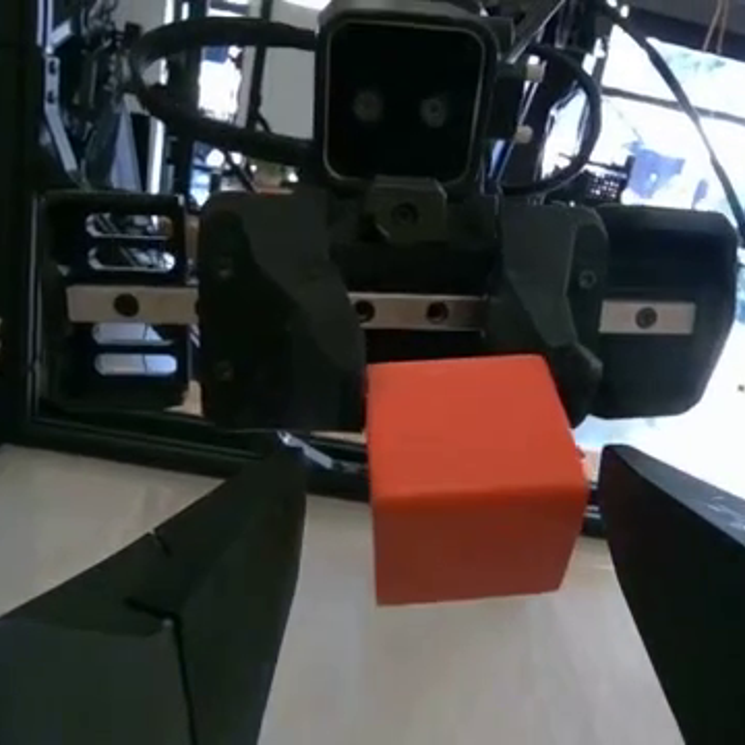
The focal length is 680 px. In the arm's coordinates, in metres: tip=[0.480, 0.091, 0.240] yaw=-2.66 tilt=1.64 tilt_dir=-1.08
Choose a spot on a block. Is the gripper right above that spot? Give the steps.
Block: at (472, 479)
Going straight down, the gripper lands at: (471, 481)
Error right in the image ≈ -0.003 m
Error up in the image ≈ -0.016 m
Image right, in the arm's axes = (cos(yaw), sin(yaw)) = (cos(-2.66), sin(-2.66)) = (-0.886, -0.463)
Image up, in the arm's axes = (-sin(yaw), cos(yaw)) = (0.463, -0.886)
Move = error right · image right + error up · image up = -0.003 · (-0.886, -0.463) + (-0.016) · (0.463, -0.886) = (-0.005, 0.016) m
Target = tip + move = (0.480, 0.091) + (-0.005, 0.016) = (0.475, 0.107) m
Distance to move = √((-0.005)² + 0.016²) = 0.017 m
Lined up (within 0.02 m)? 0.017 < 0.02, so yes
